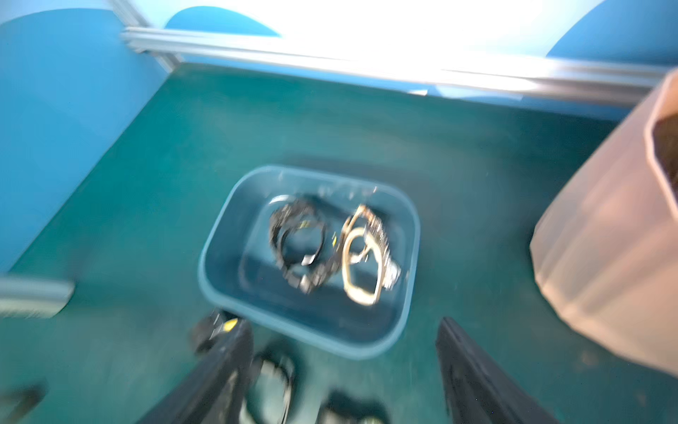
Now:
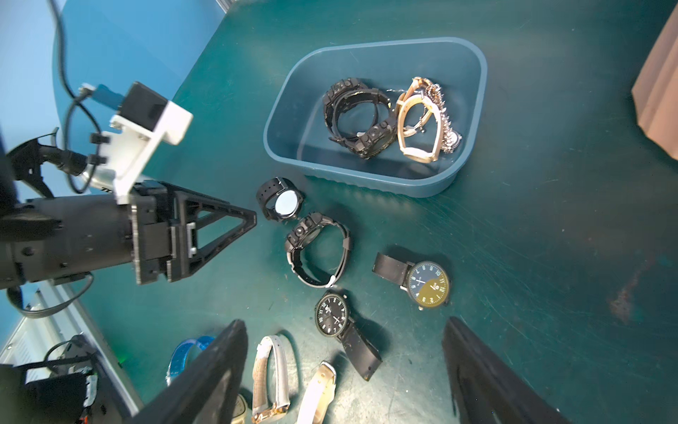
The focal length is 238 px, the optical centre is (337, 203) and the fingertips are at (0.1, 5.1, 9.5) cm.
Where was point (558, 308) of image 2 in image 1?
out of view
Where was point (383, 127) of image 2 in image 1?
[328, 266]
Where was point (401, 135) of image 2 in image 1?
[346, 270]
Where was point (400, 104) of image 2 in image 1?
[345, 233]
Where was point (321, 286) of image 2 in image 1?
out of view
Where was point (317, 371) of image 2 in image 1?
out of view
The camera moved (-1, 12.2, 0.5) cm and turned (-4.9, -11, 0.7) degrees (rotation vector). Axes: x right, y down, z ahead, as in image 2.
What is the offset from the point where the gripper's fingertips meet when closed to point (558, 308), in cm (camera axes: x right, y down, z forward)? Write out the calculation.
Match in image 1: out of view, so can't triangulate
Depth ≈ 20.1 cm
Right of the camera ≈ 18.7 cm
Down from the camera ≈ 8.3 cm
From the fingertips = (right, down, depth) − fingertips = (18.7, 8.3, 20.1) − (0.1, 5.1, 9.5) = (18.6, 3.2, 10.6) cm
Between the fingers? no
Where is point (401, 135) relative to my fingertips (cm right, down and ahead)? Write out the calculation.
Match in image 1: (346, 270)
Lens distortion: small, but non-square pixels can throw off triangulation
Depth ≈ 28.0 cm
Right of the camera ≈ 7.5 cm
Down from the camera ≈ -7.5 cm
From the fingertips = (right, down, depth) − fingertips = (7.5, -7.5, 28.0) − (0.1, 5.1, 9.5) = (7.4, -12.6, 18.5) cm
Between the fingers? no
